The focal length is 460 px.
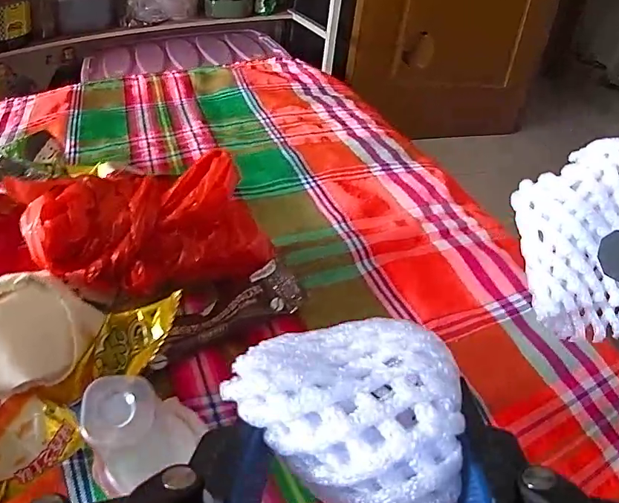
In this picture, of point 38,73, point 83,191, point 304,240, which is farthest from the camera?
point 38,73

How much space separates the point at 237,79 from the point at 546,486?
421mm

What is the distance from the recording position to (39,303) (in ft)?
0.44

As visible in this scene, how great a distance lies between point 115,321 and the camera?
6.28 inches

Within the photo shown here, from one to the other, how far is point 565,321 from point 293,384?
0.366ft

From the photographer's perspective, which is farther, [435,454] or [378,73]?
[378,73]

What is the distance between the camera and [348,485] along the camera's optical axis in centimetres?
8.7

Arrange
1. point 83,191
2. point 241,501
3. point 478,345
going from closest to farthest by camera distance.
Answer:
1. point 241,501
2. point 83,191
3. point 478,345

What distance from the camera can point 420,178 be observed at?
31.2 cm

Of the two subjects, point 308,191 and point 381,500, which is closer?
point 381,500

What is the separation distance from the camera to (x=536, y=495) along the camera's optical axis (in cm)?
6.4

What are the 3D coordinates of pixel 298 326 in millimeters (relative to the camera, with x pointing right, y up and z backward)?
(-5, -34, -207)

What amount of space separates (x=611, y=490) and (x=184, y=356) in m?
0.20

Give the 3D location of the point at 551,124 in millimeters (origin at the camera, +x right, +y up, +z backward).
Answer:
(1087, 594, -1828)

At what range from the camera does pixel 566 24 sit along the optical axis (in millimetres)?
2350

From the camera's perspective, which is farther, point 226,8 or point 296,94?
point 226,8

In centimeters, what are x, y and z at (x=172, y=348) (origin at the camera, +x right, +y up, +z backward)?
(-5.7, -3.9, -18.1)

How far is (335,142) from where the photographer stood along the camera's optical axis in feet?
1.13

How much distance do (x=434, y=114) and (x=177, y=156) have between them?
130.2 centimetres

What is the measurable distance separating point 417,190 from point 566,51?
3019mm

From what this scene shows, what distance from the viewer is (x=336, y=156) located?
12.77 inches

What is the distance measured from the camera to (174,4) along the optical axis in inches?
41.49

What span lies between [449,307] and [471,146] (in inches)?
56.83
